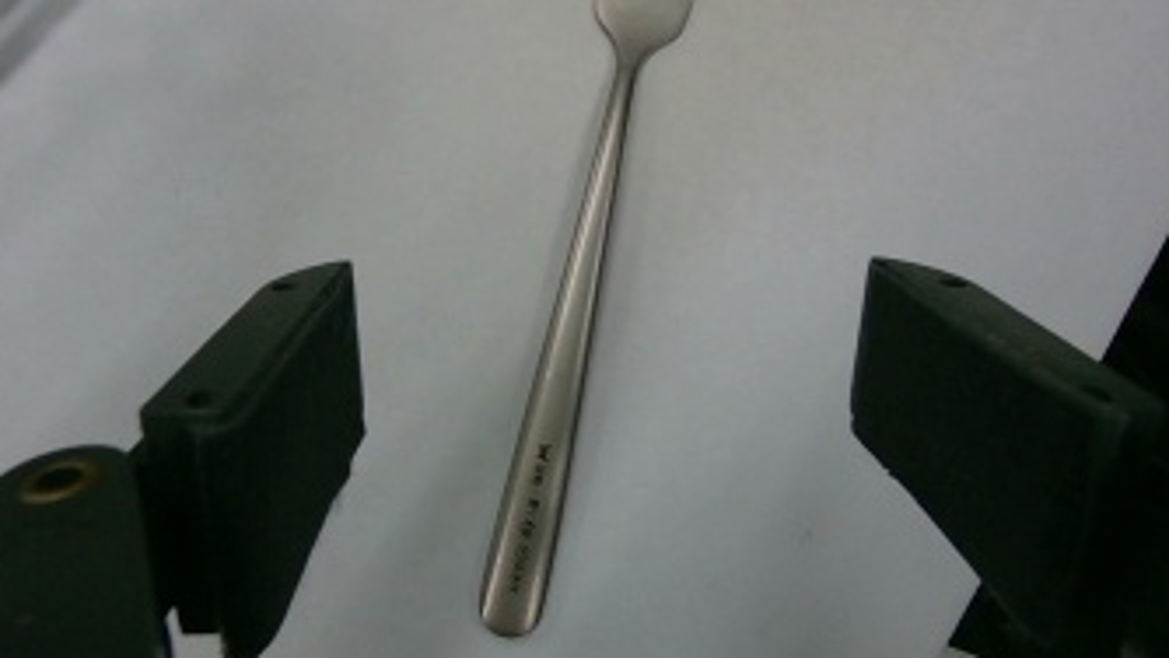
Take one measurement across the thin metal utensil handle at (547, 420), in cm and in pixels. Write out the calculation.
Real size ≈ 12.9 cm
Edge pixels: (505, 635), (619, 61)
Size in the image = √((619 − 505)² + (635 − 61)²) = 585 px
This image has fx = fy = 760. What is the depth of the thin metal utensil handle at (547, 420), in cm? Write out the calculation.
Depth = focal length × real size ÷ size in the image = 760 × 12.9 ÷ 585 = 16.8 cm
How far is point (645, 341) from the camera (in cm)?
16.8
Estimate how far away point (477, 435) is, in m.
0.16
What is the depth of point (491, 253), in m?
0.17
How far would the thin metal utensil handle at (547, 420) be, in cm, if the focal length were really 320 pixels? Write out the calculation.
Depth = focal length × real size ÷ size in the image = 320 × 12.9 ÷ 585 = 7.1 cm
